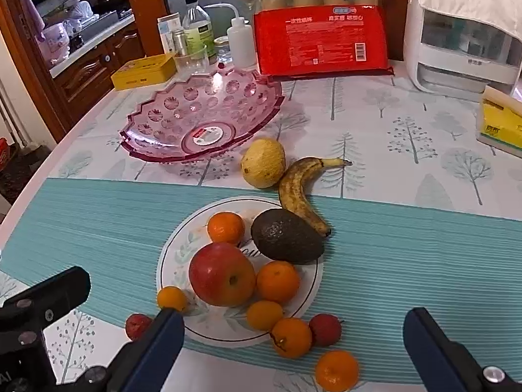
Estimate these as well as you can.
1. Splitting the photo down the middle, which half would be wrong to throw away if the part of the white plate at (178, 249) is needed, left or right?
Left
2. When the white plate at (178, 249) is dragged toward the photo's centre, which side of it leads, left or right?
Right
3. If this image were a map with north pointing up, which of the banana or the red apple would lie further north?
The banana
